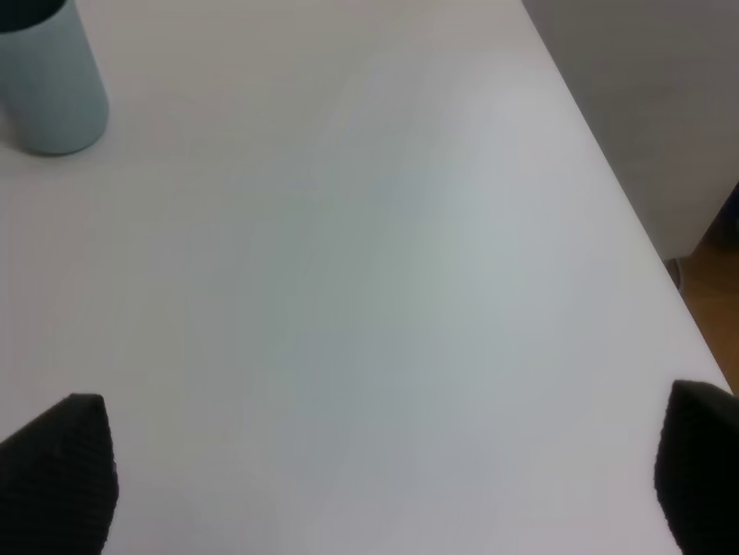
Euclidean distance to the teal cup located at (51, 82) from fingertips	38.2 cm
